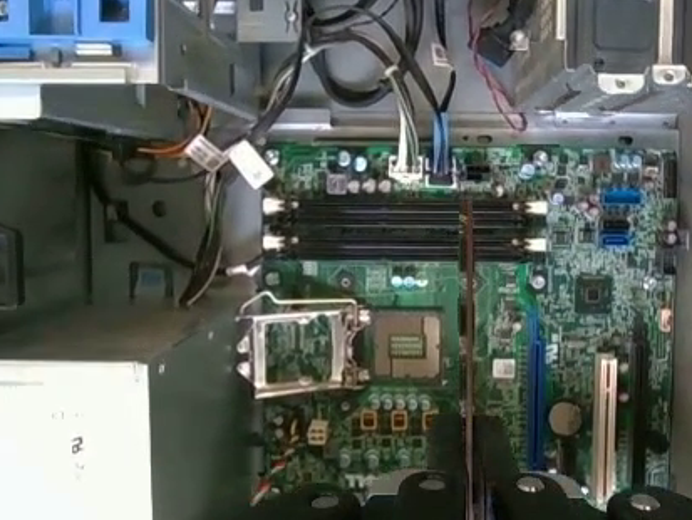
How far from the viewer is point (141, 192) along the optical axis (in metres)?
0.41

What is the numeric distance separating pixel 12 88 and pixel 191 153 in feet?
0.38

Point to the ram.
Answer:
(468,309)

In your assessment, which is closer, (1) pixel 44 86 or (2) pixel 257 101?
(1) pixel 44 86

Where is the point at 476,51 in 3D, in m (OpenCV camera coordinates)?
(0.070, -0.113, 0.348)

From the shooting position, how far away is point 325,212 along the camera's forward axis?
0.39 meters

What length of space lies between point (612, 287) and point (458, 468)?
0.944 ft

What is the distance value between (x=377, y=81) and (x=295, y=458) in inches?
9.03

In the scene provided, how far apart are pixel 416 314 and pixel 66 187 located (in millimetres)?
212

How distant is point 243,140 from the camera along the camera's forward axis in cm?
36.5

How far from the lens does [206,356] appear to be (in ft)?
1.09

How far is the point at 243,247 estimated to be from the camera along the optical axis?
1.326 ft

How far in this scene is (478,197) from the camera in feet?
1.24

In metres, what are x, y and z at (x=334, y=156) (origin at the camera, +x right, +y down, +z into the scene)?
(-0.006, -0.061, 0.389)

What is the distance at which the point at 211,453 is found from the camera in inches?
13.42

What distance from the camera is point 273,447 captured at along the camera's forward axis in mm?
412

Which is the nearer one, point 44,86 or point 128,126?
point 44,86

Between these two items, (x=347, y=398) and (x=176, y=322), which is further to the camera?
(x=347, y=398)
